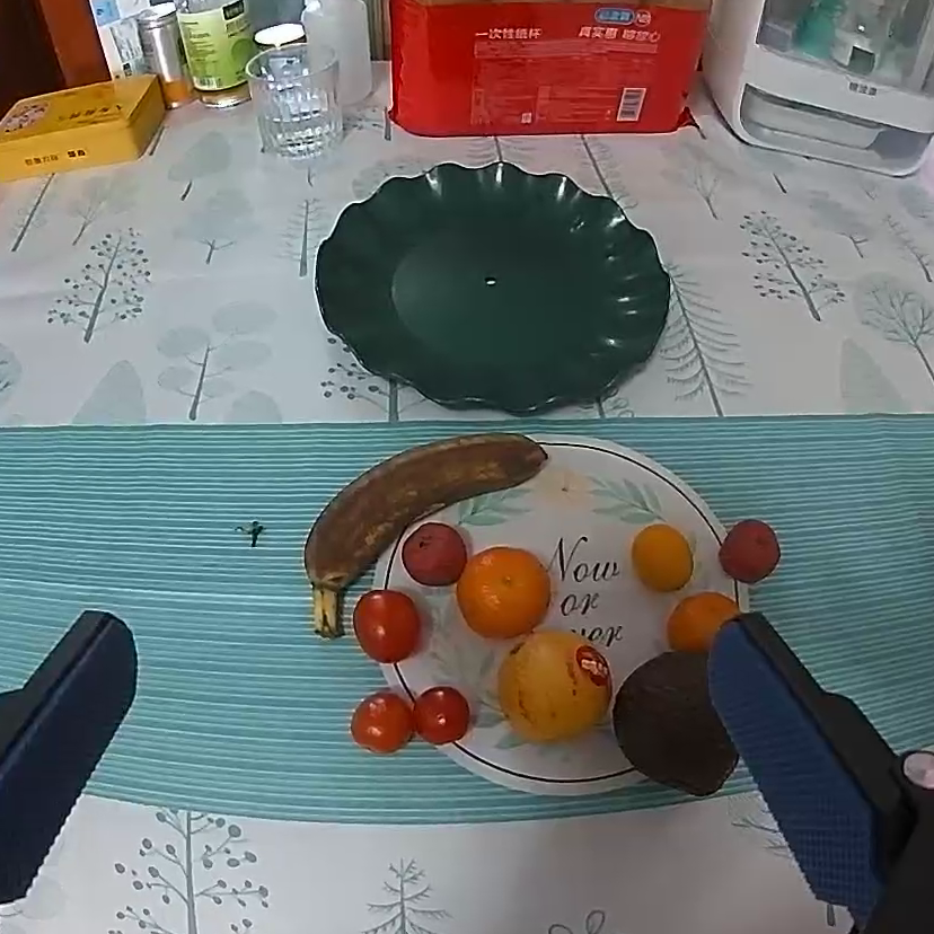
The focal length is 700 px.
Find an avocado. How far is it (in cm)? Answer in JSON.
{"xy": [675, 727], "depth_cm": 26.3}
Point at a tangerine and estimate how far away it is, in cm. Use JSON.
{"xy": [502, 591], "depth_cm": 31.8}
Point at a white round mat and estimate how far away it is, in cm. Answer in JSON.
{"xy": [692, 501], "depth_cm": 38.1}
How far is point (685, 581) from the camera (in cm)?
33.6
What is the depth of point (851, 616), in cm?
33.2
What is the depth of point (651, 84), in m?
0.553
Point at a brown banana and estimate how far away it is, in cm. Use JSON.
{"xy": [410, 512], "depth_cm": 35.7}
